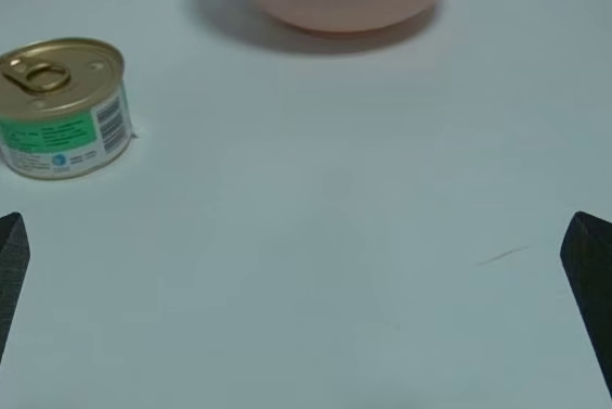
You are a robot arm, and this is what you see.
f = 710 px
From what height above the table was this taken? It's 18.8 cm up.
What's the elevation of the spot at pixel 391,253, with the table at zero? Its height is 0.0 cm.
